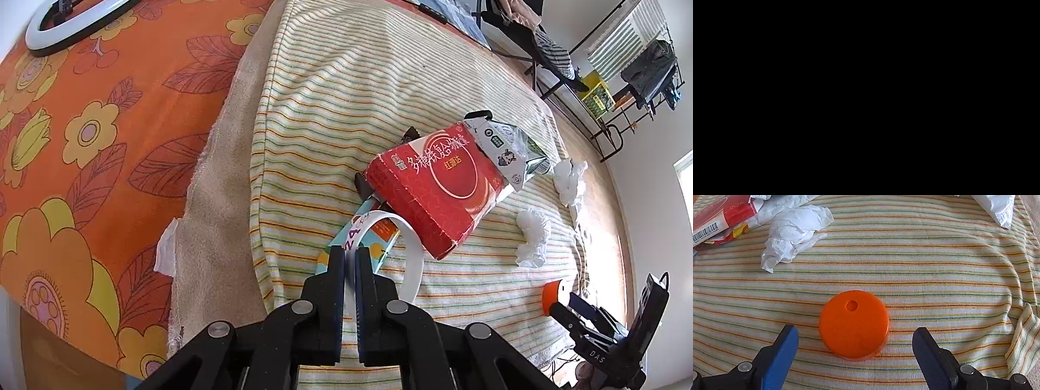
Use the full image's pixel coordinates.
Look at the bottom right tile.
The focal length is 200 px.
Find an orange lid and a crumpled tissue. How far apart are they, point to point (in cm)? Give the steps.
Orange lid: at (853, 328), depth ≈ 11.8 cm
Crumpled tissue: at (793, 234), depth ≈ 15.7 cm
Difference across the image ≈ 8.2 cm
Depth difference = 15.7 - 11.8 = 3.9 cm
Distance = sqrt(difference across the image^2 + depth difference^2) = sqrt(8.2^2 + 3.9^2) = 9.1 cm
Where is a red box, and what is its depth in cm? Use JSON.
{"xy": [712, 224], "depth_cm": 18.0}
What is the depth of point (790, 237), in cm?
15.7
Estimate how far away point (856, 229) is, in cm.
18.4
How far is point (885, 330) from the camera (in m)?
0.115
